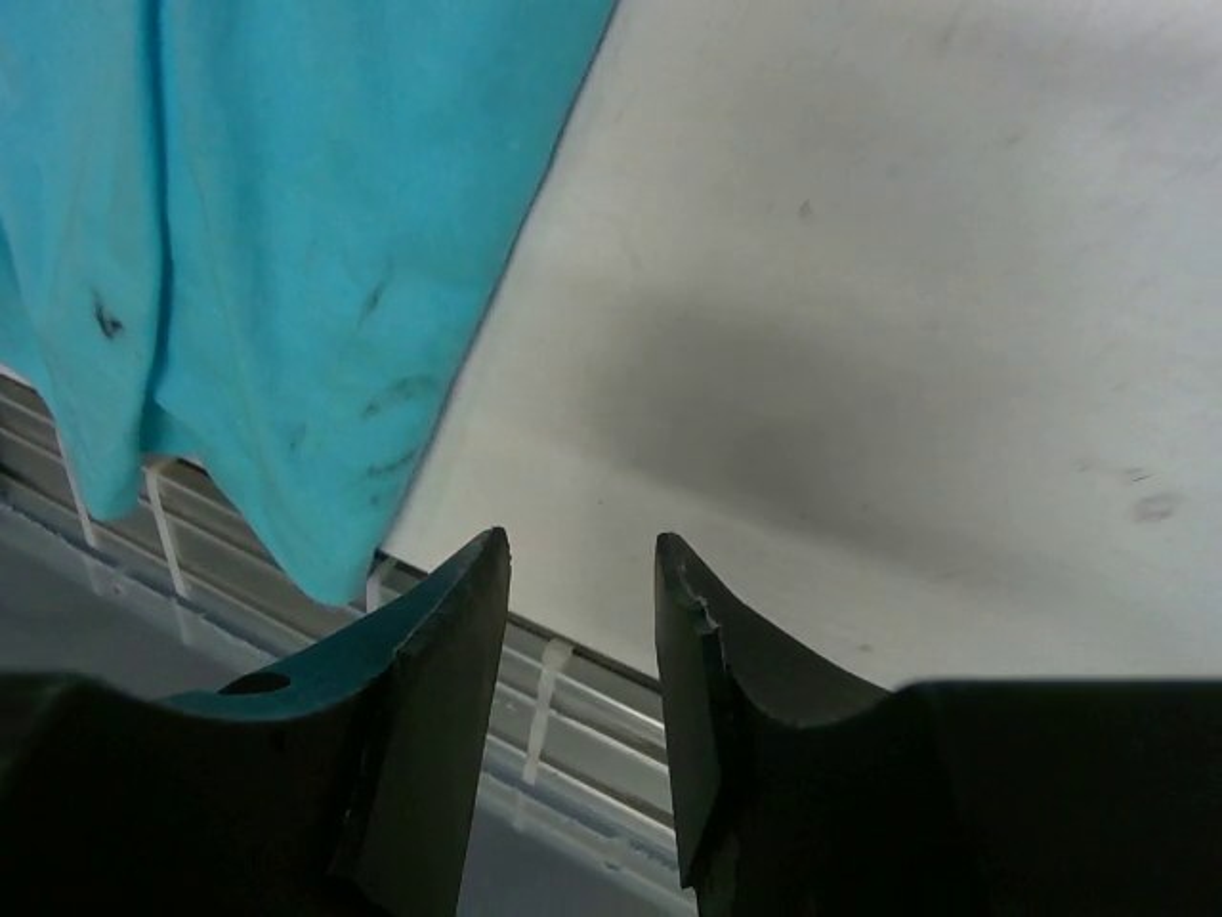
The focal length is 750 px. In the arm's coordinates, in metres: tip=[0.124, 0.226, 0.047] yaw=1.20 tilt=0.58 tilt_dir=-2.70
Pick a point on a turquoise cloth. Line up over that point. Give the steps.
Turquoise cloth: at (264, 199)
Where the gripper would land: (652, 471)
Offset right in the picture: about -0.090 m
Offset up in the picture: about 0.058 m
Picture right, in the arm's axes = (cos(yaw), sin(yaw)) = (cos(1.20), sin(1.20)) = (0.362, 0.932)
Picture up, in the arm's axes = (-sin(yaw), cos(yaw)) = (-0.932, 0.362)
Move = offset right * picture right + offset up * picture up = -0.090 * (0.362, 0.932) + 0.058 * (-0.932, 0.362) = (-0.087, -0.063) m
Target = tip + move = (0.124, 0.226) + (-0.087, -0.063) = (0.037, 0.163) m
Distance to move = sqrt((-0.087)^2 + (-0.063)^2) = 0.107 m
Lined up to begin with (within 0.02 m)? 0.107 >= 0.02, so no
